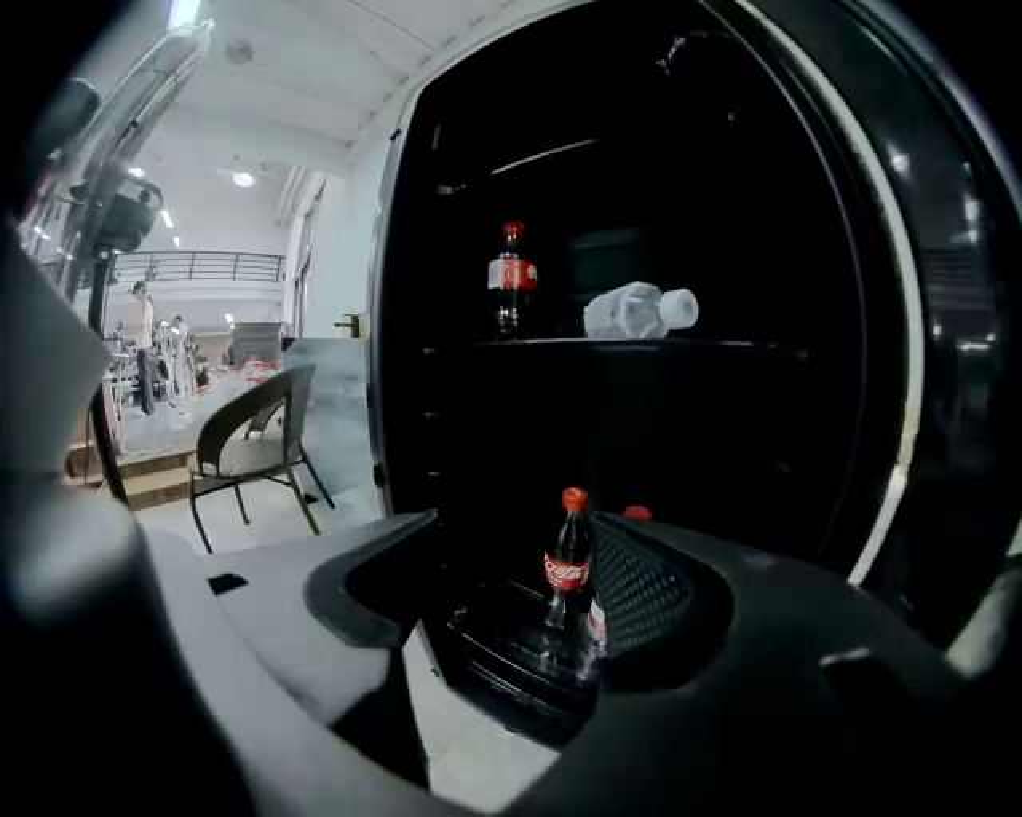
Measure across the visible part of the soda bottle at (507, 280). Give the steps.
True size: about 5.9 cm
Opposite edges: (487, 280), (537, 280)
Apparent size = 537 - 487 = 50 px
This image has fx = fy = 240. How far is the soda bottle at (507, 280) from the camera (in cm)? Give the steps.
Distance = focal length * true size / apparent size = 240 * 5.9 / 50 = 28.3 cm
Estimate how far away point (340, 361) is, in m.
1.108
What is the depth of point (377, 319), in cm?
20.5
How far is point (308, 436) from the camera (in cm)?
99.4
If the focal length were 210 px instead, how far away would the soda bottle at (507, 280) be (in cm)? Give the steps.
Distance = focal length * true size / apparent size = 210 * 5.9 / 50 = 24.8 cm
